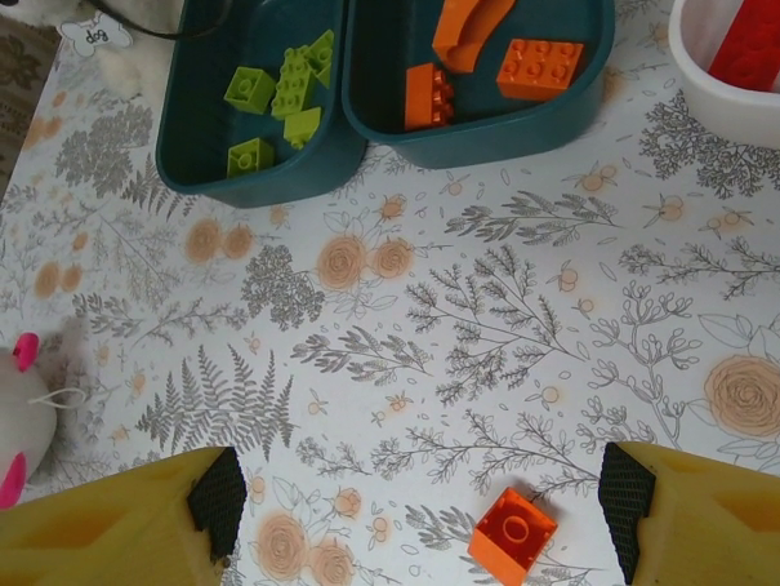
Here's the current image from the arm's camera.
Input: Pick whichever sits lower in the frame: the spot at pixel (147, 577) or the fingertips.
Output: the spot at pixel (147, 577)
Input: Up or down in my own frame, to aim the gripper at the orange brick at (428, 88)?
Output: up
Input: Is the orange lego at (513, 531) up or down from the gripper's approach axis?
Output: down
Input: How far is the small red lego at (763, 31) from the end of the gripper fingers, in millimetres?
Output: 297 millimetres
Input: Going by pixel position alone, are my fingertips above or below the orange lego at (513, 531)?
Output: above
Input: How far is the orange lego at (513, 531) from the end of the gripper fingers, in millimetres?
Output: 193 millimetres
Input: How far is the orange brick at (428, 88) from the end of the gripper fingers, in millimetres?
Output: 289 millimetres
